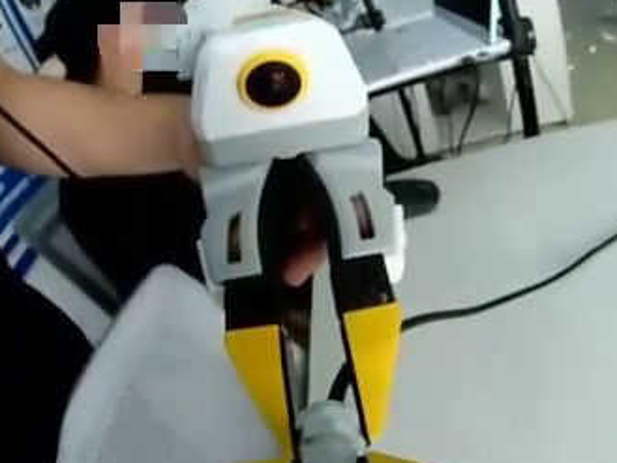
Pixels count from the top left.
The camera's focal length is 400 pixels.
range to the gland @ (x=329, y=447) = 0.105 m.
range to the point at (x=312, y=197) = 0.181 m.
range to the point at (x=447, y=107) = 2.221 m.
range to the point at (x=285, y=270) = 0.197 m.
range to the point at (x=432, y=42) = 0.539 m.
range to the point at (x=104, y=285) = 0.762 m.
